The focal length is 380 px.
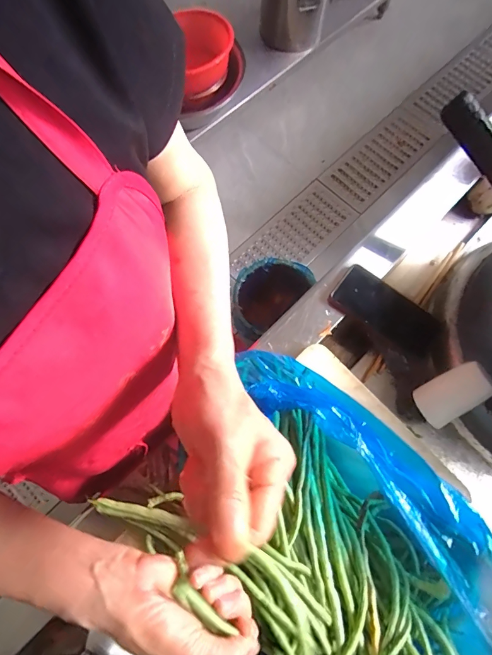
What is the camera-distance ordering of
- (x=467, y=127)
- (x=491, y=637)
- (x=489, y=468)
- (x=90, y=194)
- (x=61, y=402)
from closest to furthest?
(x=90, y=194)
(x=61, y=402)
(x=491, y=637)
(x=467, y=127)
(x=489, y=468)

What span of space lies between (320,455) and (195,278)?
28.0 cm

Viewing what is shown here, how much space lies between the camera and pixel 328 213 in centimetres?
155.0

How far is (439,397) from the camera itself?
20.33 inches

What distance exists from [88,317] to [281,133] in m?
1.760

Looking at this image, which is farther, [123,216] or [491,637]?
[491,637]

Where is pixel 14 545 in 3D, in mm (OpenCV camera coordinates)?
(-190, 179, 310)

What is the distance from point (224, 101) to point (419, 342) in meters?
1.343

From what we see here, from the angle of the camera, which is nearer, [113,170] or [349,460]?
[113,170]

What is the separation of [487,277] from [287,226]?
1076 mm

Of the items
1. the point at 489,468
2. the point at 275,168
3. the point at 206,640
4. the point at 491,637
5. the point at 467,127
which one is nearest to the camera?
the point at 206,640

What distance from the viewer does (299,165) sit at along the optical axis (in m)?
1.724

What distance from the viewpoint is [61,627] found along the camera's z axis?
1.669 ft

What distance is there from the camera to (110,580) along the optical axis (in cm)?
30.2

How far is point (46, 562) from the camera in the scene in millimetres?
306

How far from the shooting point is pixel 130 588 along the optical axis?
0.979 ft

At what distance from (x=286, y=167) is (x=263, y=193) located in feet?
0.462

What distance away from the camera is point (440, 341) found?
0.549 meters

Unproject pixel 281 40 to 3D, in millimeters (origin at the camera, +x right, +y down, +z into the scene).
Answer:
(145, -1171, 1543)

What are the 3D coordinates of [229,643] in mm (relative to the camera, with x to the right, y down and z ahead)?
(-13, 249, 297)

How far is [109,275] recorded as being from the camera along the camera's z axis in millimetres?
221

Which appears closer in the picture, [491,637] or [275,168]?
[491,637]

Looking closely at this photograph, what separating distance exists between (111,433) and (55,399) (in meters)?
0.143
